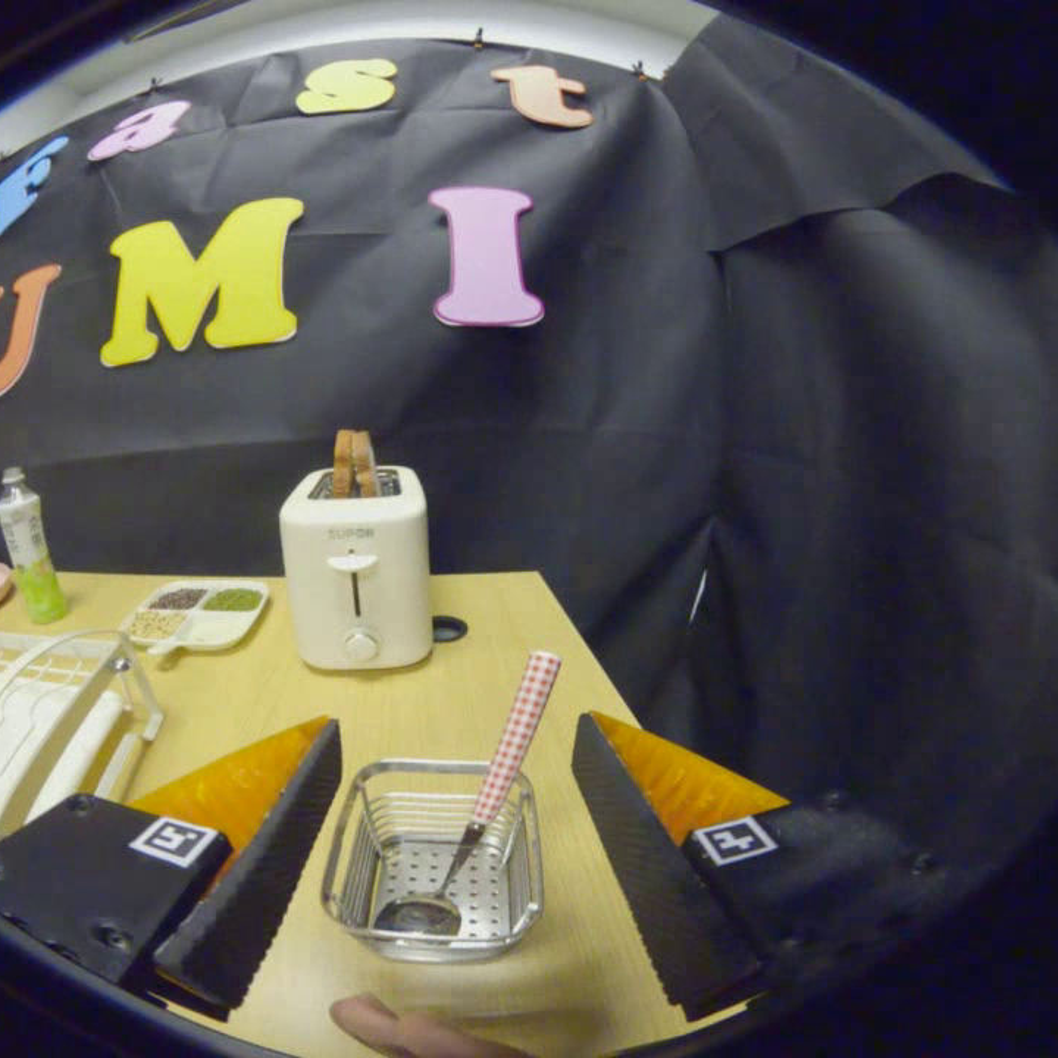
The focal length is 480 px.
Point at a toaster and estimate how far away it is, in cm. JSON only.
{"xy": [356, 563], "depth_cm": 38.9}
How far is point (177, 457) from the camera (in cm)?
65.9
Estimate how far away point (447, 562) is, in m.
0.781
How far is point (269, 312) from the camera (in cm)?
61.3
